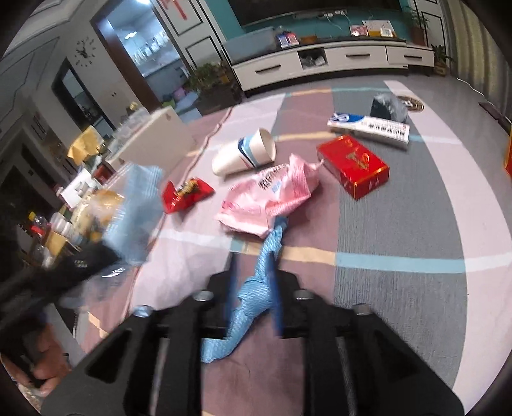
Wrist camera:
The range from the camera to the paper cup is 270 millimeters.
The breadth of the paper cup is about 46 millimeters.
The red box @ (358, 169) sits 201 millimeters from the camera.
The longest measurement of the paper cup is around 105 millimeters.
